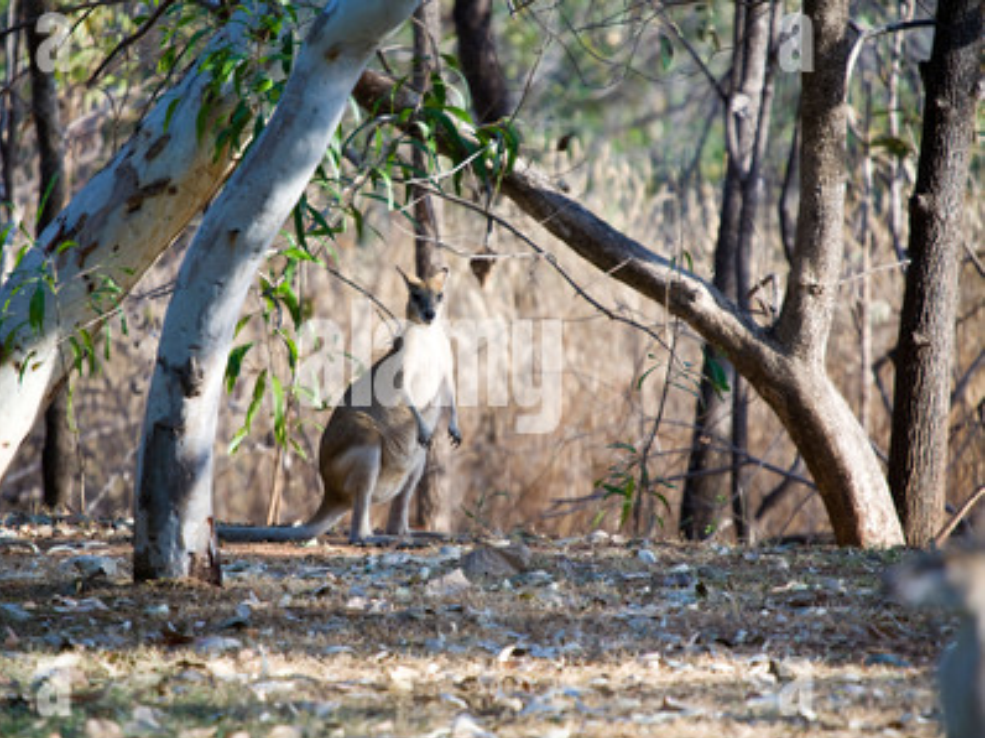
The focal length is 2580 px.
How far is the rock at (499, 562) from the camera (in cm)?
993.0
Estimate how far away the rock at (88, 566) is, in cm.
924.2
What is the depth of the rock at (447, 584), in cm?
942.2
